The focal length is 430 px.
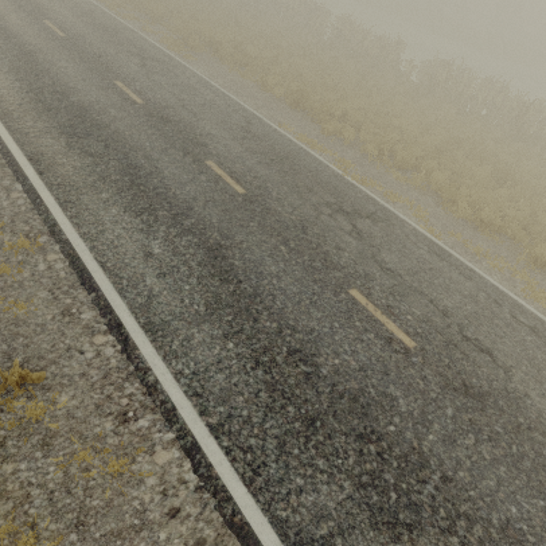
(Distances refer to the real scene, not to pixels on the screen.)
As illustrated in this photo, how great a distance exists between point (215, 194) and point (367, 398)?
216 inches

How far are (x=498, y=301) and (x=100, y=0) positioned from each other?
75.8 ft

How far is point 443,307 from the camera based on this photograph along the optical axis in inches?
307

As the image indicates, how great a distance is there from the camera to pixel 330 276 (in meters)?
7.77

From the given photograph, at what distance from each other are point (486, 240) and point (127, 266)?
29.3ft

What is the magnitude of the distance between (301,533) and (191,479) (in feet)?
4.32

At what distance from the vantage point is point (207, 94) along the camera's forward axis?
14496 mm

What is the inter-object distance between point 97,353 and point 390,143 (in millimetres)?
11854

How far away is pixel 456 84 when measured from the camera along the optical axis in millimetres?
22265

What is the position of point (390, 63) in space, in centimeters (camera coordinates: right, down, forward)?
(705, -1226, 2666)

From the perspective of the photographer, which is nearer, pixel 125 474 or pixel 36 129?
pixel 125 474

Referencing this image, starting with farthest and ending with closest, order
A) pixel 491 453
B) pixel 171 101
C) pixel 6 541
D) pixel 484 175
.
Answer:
pixel 484 175 → pixel 171 101 → pixel 491 453 → pixel 6 541

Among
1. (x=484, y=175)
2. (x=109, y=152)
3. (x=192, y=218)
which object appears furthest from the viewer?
(x=484, y=175)

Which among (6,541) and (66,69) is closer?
(6,541)

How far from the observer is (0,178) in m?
8.51

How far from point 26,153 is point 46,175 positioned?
3.11 ft

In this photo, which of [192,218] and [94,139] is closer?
[192,218]

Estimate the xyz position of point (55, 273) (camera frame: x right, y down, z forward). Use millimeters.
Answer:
(-3308, 47, 6757)

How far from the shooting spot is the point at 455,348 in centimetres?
690

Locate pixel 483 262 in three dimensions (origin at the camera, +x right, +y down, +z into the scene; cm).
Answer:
(500, -20, 1007)

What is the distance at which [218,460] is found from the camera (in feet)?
15.3

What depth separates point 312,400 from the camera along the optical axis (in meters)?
5.52

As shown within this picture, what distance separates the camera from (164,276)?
273 inches
